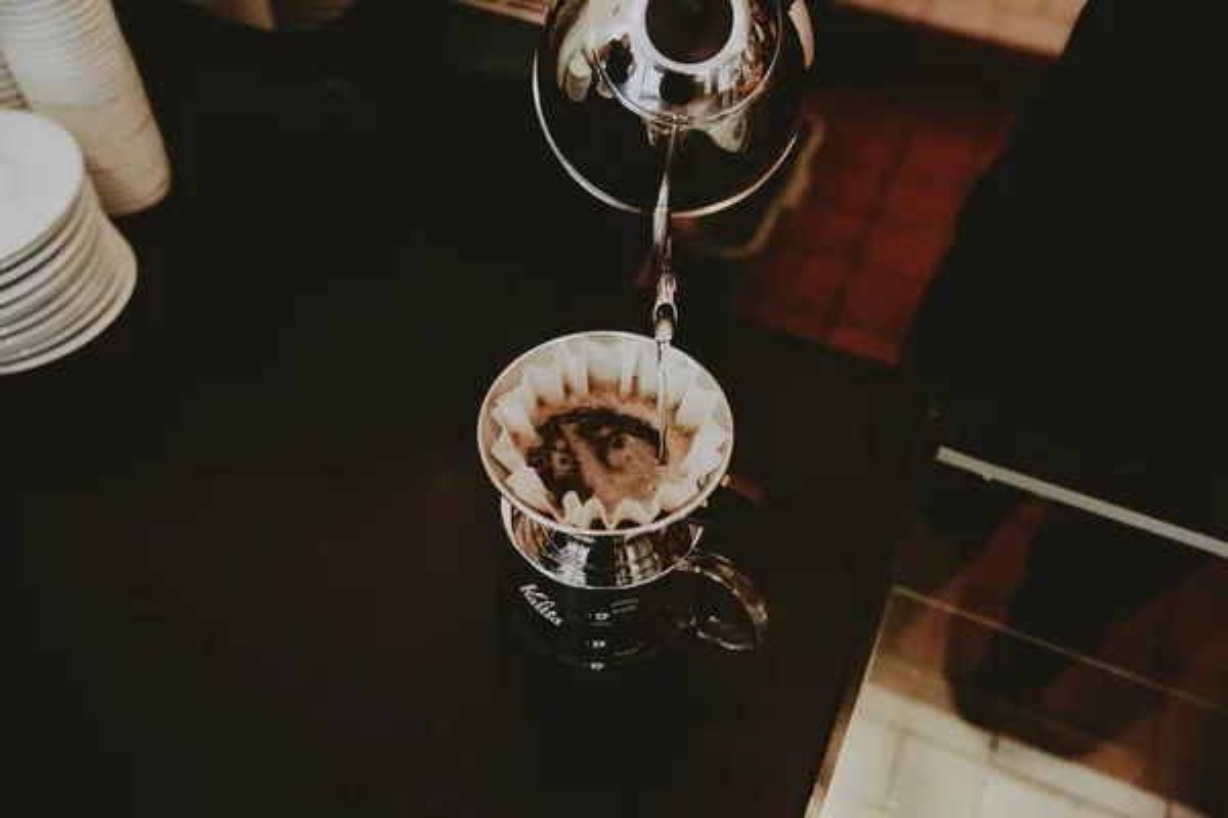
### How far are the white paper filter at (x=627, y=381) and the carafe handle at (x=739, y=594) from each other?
10.8 cm

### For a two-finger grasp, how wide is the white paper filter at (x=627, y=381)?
10.5 cm

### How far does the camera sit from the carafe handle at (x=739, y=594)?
71.6 cm

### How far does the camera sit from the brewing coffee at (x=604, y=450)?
72.4 cm

